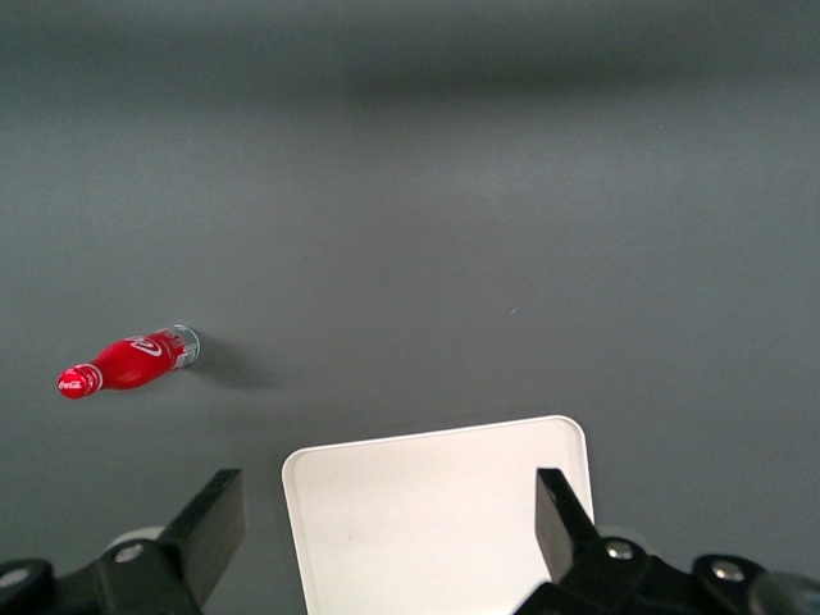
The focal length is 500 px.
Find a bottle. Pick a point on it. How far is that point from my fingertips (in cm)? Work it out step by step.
Where the fingertips would meet: at (384, 477), depth ~ 15.5 cm
Bottle: at (132, 361), depth ~ 49.8 cm
Forward = object depth - fingertip depth = 49.8 - 15.5 = 34.3 cm
Right of the fingertips ~ -27.8 cm
Down from the fingertips ~ 0.1 cm
Straight-line distance = sqrt(forward**2 + right**2 + down**2) = sqrt(34.3**2 + (-27.8)**2 + 0.1**2) = 44.2 cm
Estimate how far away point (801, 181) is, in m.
0.58
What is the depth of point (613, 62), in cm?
57.1
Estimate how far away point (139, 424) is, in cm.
62.1
